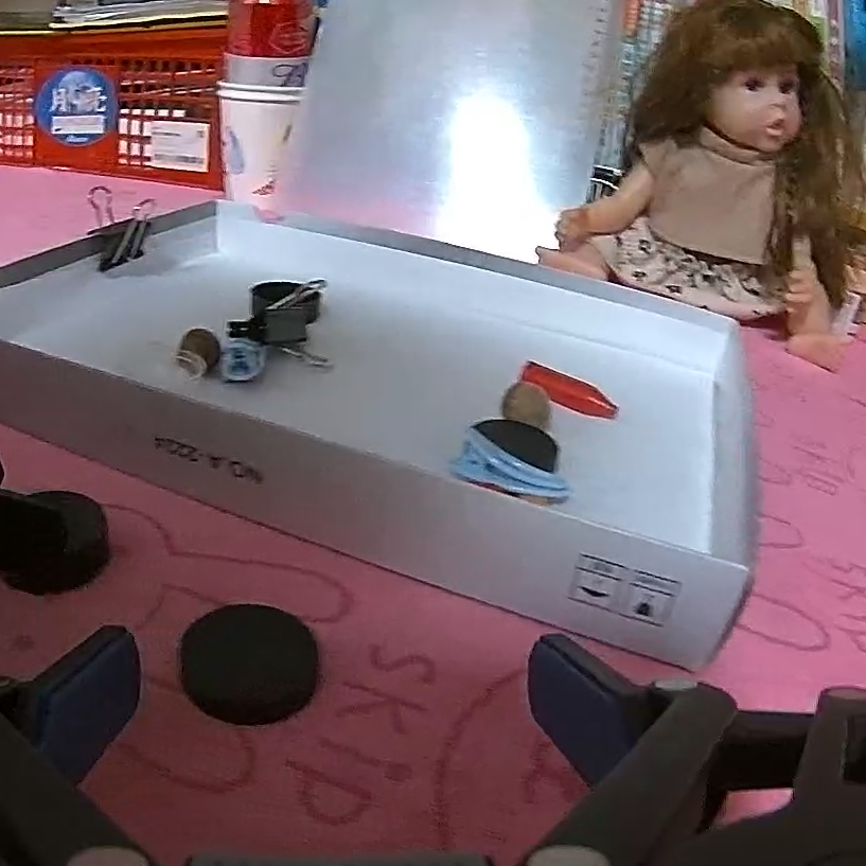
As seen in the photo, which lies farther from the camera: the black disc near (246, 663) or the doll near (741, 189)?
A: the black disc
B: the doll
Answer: B
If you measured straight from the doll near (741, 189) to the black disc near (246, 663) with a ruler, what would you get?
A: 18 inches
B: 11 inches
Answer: A
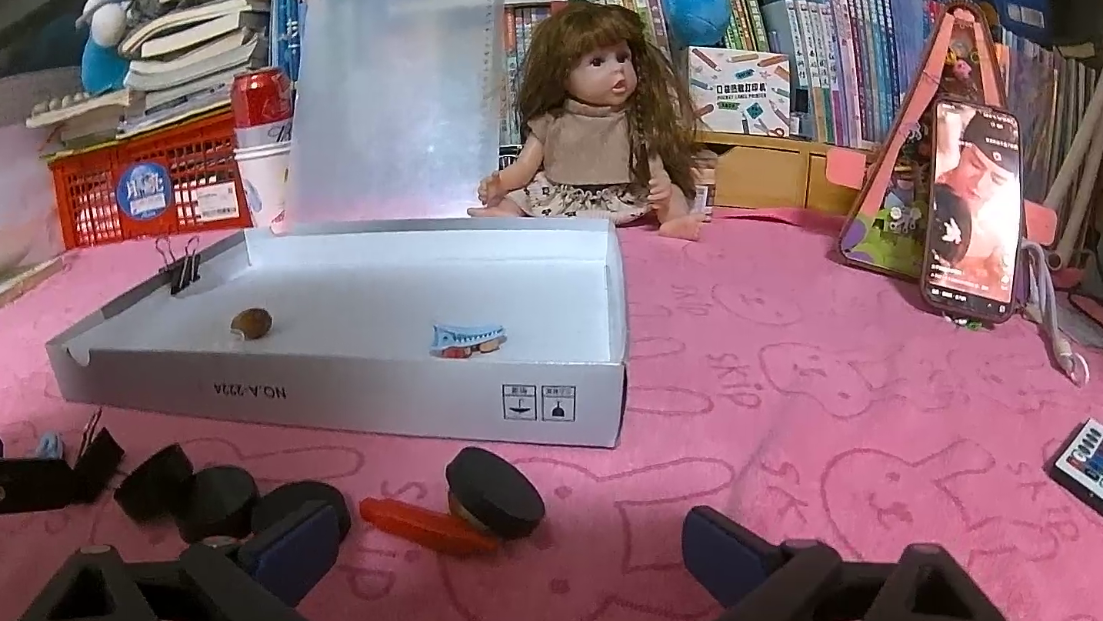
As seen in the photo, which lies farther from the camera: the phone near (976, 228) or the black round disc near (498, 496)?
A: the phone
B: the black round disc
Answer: A
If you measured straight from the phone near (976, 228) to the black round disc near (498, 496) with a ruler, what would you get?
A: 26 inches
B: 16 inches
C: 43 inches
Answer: B
